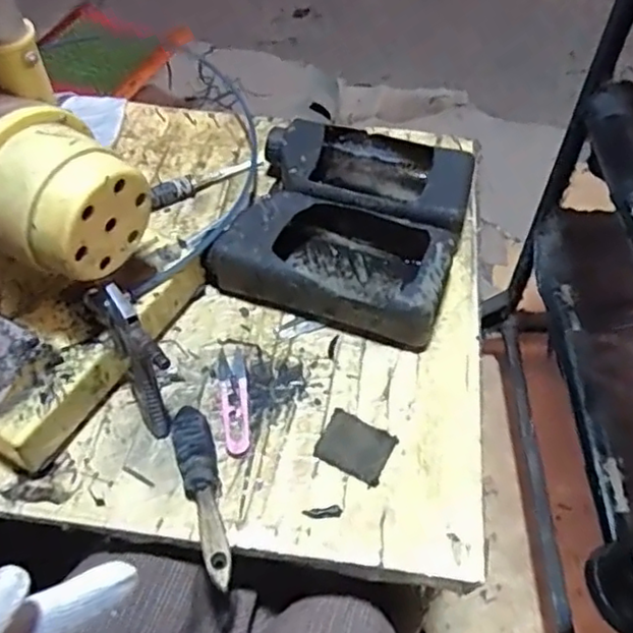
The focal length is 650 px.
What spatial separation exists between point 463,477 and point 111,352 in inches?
11.72

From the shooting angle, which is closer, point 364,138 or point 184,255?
point 184,255

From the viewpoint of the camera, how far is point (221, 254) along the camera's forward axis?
59.6 centimetres

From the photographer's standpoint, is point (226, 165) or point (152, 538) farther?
point (226, 165)

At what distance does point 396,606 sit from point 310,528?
14.6 centimetres

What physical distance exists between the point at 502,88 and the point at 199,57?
0.99 m

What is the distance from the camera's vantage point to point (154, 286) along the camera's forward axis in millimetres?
563

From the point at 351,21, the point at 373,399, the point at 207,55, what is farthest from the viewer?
the point at 351,21

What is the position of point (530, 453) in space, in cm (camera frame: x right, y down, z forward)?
(31.0, 19.3, 95.6)

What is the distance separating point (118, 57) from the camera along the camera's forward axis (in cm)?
137.3

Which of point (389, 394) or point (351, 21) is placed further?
point (351, 21)

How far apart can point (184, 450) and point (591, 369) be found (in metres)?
0.48

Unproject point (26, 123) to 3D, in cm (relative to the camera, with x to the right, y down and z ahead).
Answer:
(-20.5, -13.8, 45.4)

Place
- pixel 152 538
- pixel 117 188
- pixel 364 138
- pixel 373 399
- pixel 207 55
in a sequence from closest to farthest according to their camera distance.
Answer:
pixel 117 188, pixel 152 538, pixel 373 399, pixel 364 138, pixel 207 55

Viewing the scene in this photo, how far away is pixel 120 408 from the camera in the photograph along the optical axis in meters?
0.56

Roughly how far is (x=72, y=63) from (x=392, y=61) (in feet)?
3.36

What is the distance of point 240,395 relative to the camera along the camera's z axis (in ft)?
1.87

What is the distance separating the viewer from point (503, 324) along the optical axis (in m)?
1.06

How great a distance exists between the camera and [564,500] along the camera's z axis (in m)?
1.03

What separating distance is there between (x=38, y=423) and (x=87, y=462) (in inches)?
2.37

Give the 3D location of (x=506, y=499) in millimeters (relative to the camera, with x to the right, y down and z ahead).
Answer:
(289, 271, 1015)

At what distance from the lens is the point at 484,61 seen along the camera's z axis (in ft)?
6.52

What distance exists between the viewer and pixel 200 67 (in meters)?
1.67
